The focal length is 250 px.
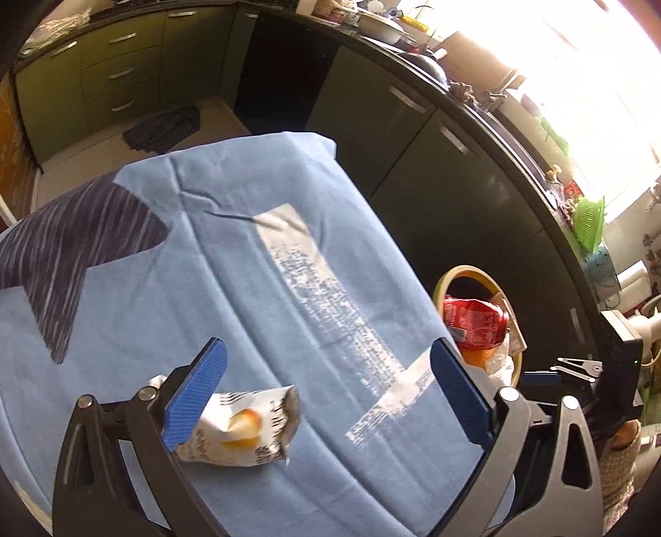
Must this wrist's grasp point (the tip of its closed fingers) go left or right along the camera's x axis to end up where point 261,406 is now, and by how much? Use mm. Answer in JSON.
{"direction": "left", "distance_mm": 35}

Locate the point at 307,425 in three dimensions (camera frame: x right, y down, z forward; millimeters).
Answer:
(-14, 105, 151)

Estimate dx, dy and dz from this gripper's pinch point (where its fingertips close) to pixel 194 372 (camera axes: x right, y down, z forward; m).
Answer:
(-0.048, 0.002, -0.053)

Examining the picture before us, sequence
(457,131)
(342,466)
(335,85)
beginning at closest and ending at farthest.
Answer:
1. (342,466)
2. (457,131)
3. (335,85)

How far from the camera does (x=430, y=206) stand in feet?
2.195

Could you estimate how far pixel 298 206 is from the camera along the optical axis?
0.716 ft

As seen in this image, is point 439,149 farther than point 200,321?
Yes

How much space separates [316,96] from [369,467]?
0.995 metres

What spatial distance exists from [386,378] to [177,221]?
0.675ft

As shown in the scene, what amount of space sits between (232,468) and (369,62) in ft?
2.863

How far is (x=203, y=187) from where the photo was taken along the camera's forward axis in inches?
7.19

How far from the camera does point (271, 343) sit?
168 mm

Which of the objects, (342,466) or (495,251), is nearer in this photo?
(342,466)

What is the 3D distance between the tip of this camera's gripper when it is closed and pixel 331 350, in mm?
56

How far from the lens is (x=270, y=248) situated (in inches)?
7.78

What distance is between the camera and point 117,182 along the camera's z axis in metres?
0.144

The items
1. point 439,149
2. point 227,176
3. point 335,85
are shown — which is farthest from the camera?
point 335,85

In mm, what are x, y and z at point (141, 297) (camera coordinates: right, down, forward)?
(-131, 18, 143)

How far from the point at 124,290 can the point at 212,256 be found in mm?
74

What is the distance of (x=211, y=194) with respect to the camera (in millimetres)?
186

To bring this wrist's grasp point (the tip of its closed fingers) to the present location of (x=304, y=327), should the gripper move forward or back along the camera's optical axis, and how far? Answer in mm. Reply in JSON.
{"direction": "forward", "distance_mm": 52}

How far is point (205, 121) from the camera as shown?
1.217m

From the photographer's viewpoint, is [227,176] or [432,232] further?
[432,232]

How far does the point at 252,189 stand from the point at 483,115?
37.24 inches

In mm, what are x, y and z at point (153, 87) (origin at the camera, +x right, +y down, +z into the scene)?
(-973, -1027, 875)

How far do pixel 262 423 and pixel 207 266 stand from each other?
0.378 ft

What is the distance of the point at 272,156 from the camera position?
0.723ft
